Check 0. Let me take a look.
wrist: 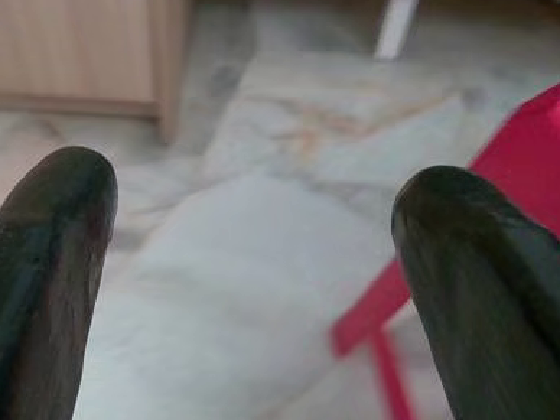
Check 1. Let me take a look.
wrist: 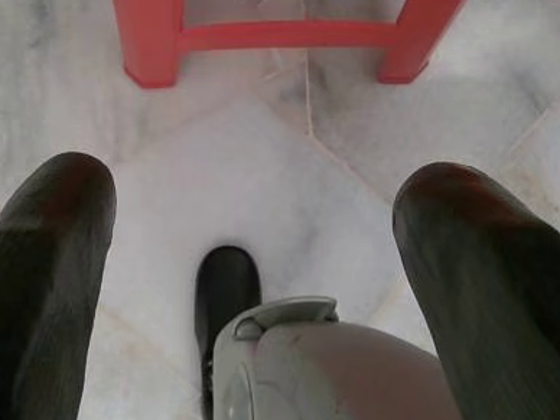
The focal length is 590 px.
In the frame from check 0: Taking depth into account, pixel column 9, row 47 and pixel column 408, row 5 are 655 mm apart.
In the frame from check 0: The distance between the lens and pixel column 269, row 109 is 1002 mm.
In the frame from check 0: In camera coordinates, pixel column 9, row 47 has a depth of 753 mm.
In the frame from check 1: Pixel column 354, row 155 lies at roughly 670 mm from the camera.
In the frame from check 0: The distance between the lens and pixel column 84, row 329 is 91 mm.
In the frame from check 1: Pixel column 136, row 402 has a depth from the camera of 634 mm.
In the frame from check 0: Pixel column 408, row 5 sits 1011 mm from the camera.
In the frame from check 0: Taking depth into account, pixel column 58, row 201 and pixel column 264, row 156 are 858 mm apart.
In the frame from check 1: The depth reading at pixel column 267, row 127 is 661 mm.
